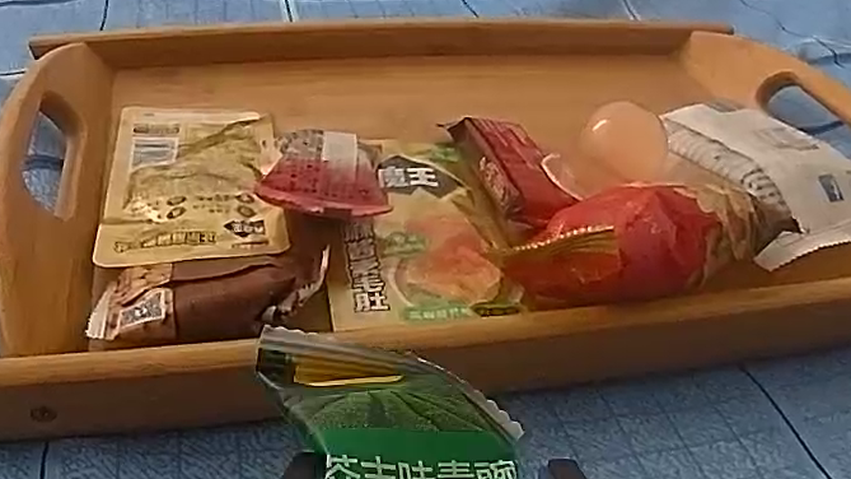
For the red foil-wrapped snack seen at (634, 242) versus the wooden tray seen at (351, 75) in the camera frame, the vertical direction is down.
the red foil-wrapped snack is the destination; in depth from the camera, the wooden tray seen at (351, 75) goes closer
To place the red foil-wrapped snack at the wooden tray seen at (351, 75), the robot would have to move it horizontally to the left in the image.
